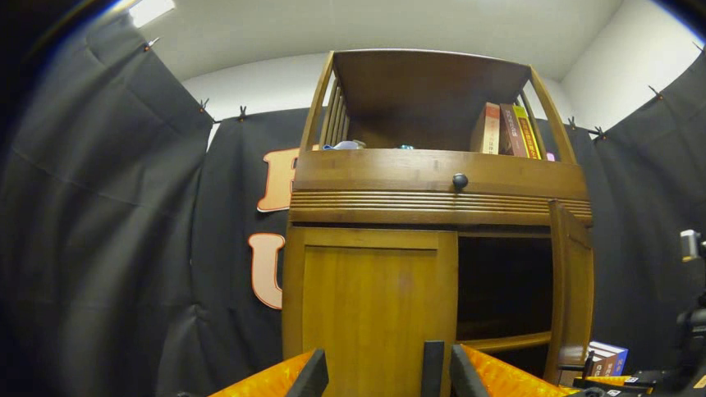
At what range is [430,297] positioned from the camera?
363 mm

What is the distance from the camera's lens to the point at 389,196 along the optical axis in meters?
0.428

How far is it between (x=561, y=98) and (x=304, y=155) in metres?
2.408

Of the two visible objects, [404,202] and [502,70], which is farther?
[502,70]

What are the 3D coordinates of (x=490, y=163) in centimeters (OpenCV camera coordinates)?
(24.6, -7.9, 42.8)

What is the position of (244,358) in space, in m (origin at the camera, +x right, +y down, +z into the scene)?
(-0.500, 0.747, 0.858)

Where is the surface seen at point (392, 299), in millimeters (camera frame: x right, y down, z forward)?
(59, 177, 372)

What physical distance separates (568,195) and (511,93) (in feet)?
1.638

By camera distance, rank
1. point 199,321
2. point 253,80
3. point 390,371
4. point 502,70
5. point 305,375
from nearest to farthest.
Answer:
1. point 305,375
2. point 390,371
3. point 502,70
4. point 199,321
5. point 253,80

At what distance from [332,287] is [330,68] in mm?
615

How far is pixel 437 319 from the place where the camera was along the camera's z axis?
348 millimetres

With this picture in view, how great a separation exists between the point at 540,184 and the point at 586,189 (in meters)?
0.118

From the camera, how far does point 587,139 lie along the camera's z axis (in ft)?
3.126

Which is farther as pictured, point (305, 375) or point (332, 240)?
point (332, 240)

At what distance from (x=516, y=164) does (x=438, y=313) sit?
33.8cm

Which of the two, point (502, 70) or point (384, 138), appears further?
point (384, 138)

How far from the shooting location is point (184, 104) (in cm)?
96.9

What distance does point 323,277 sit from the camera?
1.309ft

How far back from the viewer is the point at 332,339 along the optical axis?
14.29 inches

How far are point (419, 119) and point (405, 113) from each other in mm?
56

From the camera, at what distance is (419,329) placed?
34.8 cm

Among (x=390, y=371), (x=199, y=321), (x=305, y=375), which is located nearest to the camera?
(x=305, y=375)

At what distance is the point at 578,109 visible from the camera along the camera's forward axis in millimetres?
1482
